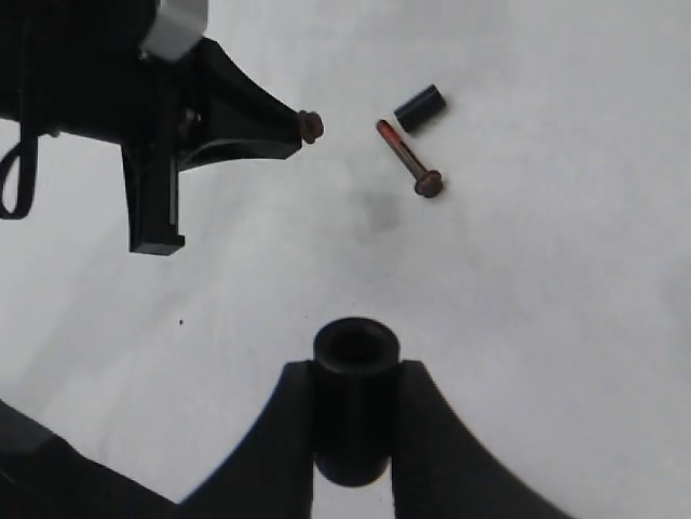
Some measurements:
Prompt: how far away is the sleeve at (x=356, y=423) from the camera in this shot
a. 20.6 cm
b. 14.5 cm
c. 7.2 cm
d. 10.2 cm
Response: d

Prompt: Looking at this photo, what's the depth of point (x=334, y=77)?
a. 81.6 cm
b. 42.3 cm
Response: b

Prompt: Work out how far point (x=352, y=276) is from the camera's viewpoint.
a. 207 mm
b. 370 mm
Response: b

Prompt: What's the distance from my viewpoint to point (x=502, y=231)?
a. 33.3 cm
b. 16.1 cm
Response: a

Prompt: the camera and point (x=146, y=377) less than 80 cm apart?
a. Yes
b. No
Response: a

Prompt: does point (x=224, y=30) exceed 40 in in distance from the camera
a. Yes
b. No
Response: b

